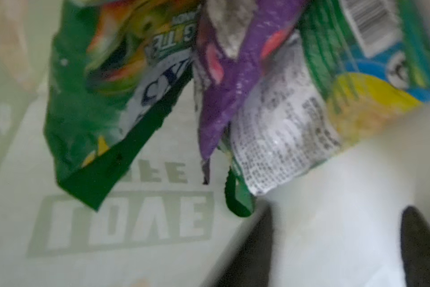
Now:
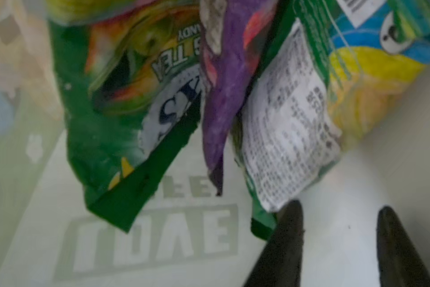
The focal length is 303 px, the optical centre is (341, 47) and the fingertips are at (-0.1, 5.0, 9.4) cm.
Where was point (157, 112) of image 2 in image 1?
[141, 94]
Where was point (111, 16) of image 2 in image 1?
out of view
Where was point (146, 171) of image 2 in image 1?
[119, 151]
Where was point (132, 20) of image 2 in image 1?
[135, 3]
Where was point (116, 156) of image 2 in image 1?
[94, 134]
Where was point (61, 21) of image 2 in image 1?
[79, 2]
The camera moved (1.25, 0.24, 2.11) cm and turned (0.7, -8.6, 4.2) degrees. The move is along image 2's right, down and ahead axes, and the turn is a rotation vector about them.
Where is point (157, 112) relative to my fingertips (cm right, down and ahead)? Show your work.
In image 1: (141, 94)
Lens distortion: small
Corrected for the turn = (141, 94) rotated by (-0.7, 8.6, -4.2) degrees = (204, 106)
Parallax in x = 204 - 157 = 47 px
Pixels from centre = 204 - 341 = -137 px
Depth = (focal length · move right - pixels from centre · move ahead) / parallax = (303 · 1.25 - (-137) · 2.11) / 47 = (378.75 - (-289.07)) / 47 = 667.82 / 47 = 14.2 cm
Right of the camera = (x - centre x) · depth / focal length = (157 - 341) · 14.2 / 303 = -8.6 cm
Down from the camera = (y - centre y) · depth / focal length = (112 - 47) · 14.2 / 303 = 3.0 cm
Offset = (right, down, depth) - fingertips = (-8.6, 3.0, 14.2) - (-0.1, 5.0, 9.4) = (-8.5, -2.0, 4.8) cm
Between the fingers? no
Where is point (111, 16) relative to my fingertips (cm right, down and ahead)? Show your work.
In image 1: out of view, so can't triangulate
Depth ≈ 10.8 cm
Right of the camera = (x - centre x) · depth / focal length = (111 - 341) · 10.8 / 303 = -8.2 cm
Down from the camera = (y - centre y) · depth / focal length = (16 - 47) · 10.8 / 303 = -1.1 cm
Offset = (right, down, depth) - fingertips = (-8.2, -1.1, 10.8) - (-0.1, 5.0, 9.4) = (-8.1, -6.1, 1.4) cm
Between the fingers? no
